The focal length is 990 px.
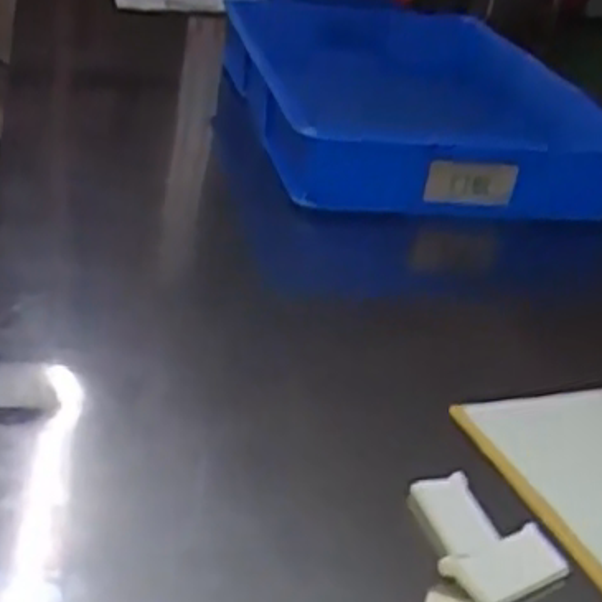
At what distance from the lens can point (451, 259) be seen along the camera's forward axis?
3.565ft

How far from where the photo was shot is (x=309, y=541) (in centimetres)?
56.6

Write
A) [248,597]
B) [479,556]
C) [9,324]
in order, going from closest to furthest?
[248,597] < [479,556] < [9,324]

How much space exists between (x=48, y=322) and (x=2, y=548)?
27.9cm

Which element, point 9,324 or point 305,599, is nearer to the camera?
point 305,599

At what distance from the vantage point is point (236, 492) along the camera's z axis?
0.610 meters

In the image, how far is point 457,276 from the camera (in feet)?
3.592

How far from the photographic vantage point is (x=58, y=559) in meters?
0.542

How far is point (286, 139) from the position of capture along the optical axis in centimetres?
113.6

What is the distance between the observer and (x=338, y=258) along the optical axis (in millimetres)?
1118

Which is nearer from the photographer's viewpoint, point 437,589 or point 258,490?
point 437,589

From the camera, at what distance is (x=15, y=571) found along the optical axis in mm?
531

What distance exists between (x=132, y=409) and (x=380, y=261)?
48.8 cm

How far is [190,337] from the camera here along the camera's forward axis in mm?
1310

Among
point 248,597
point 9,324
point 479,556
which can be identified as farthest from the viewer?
point 9,324

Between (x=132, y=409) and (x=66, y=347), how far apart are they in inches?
3.85

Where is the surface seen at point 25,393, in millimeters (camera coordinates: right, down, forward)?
(-188, 63, 660)

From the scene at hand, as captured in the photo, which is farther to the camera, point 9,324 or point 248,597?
point 9,324

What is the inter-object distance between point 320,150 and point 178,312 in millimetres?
391

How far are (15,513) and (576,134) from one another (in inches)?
28.40

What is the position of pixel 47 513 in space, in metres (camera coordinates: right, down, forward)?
(-0.151, 0.127, 0.573)

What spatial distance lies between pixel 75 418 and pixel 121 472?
0.209 ft

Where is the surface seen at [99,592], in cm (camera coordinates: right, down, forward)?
(-10.9, 15.8, 52.1)
